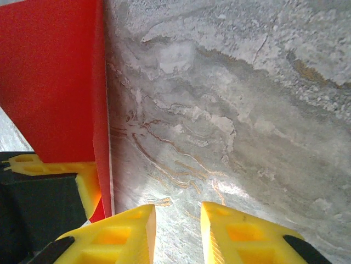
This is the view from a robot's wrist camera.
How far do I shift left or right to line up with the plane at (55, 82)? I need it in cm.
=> Maybe 8.1 centimeters left.
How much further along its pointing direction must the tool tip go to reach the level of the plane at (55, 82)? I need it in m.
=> 0.072 meters.
